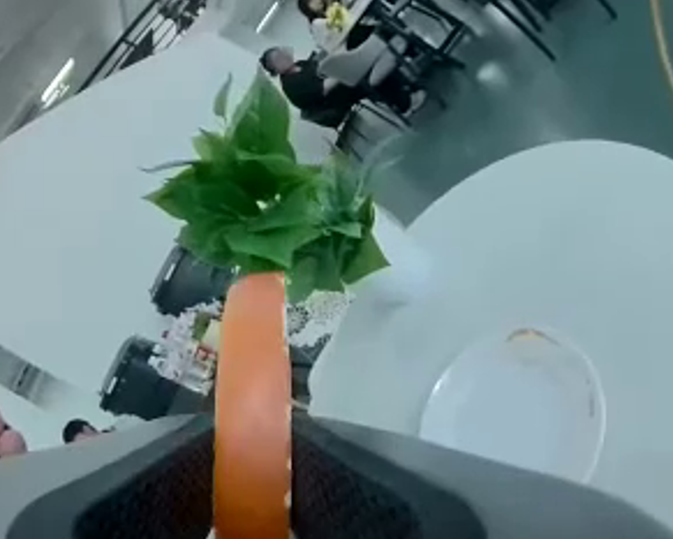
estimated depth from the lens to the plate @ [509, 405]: 0.3 metres
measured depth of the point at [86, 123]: 2.5 metres
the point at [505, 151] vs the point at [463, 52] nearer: the point at [505, 151]
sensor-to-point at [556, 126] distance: 1.3 metres
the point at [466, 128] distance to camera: 1.9 metres
